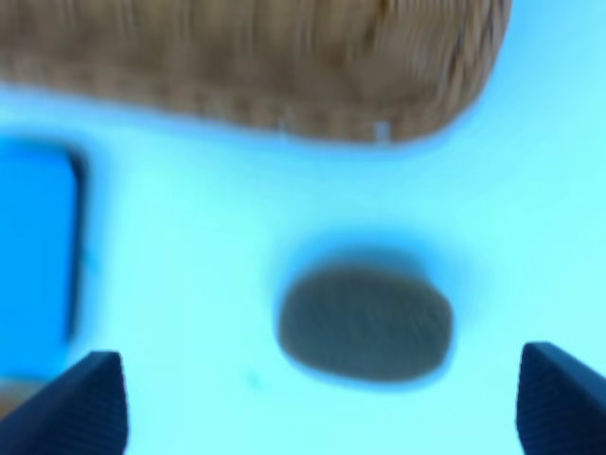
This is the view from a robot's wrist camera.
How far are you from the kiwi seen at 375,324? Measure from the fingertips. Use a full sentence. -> Measured at the fingertips, my distance to the kiwi seen at 375,324 is 13.2 centimeters.
